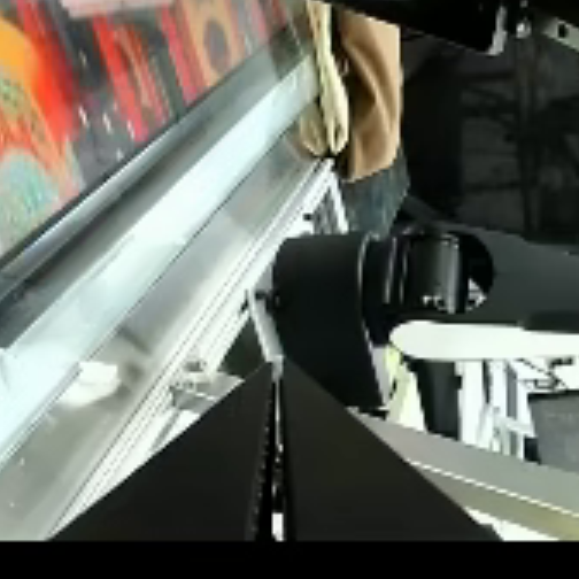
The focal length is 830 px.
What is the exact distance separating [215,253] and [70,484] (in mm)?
217

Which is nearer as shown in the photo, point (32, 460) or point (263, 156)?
point (32, 460)

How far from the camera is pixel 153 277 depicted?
0.507m

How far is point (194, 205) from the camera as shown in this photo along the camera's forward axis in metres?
0.567

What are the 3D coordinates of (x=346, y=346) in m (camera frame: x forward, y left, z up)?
(0.623, -0.043, -0.043)

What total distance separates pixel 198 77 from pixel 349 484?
1.651 ft

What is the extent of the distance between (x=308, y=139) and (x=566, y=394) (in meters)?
0.682

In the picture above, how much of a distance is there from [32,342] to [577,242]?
4.696 feet

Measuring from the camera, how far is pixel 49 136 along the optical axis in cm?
42.7

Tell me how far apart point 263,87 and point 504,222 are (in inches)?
42.69

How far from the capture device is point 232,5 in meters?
0.636

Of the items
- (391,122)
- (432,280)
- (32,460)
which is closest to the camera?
(32,460)

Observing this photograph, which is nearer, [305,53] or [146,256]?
[146,256]

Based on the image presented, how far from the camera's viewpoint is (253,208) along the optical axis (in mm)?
658

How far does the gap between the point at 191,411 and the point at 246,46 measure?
0.316m

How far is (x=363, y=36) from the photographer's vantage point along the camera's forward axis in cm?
80.4

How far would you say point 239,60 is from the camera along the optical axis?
648 millimetres

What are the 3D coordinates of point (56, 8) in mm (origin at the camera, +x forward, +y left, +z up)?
(427, 122, 147)

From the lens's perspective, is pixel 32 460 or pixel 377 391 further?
pixel 377 391

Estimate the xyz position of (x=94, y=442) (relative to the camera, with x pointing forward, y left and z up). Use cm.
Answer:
(44.1, 10.3, -8.2)

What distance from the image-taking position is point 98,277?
45.3cm

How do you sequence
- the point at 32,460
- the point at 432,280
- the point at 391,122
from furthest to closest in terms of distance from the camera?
1. the point at 391,122
2. the point at 432,280
3. the point at 32,460

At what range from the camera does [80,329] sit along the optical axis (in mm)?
435
